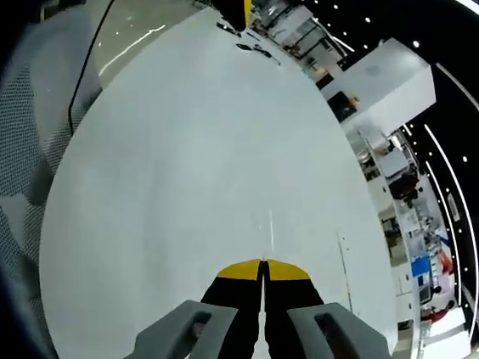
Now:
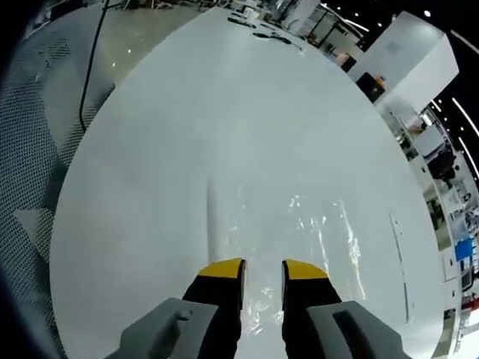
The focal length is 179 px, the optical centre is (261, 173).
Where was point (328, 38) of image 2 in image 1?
[311, 52]
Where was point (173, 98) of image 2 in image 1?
[153, 111]
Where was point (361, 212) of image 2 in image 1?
[308, 228]
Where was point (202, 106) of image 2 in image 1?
[177, 122]
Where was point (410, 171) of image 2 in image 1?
[367, 191]
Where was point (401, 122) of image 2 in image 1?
[367, 142]
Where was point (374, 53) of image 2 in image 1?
[354, 73]
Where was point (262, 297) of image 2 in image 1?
hidden
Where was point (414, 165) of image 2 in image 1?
[373, 185]
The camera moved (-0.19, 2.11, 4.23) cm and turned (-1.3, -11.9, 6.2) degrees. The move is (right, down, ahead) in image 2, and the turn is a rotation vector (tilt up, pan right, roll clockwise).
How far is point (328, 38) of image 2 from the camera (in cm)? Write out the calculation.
Same point in image 1: (311, 52)
Lens distortion: too large to triangulate
Estimated depth: about 443.2 cm
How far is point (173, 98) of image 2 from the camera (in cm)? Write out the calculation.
Same point in image 1: (153, 111)
Lens distortion: too large to triangulate
Estimated depth: about 22.2 cm
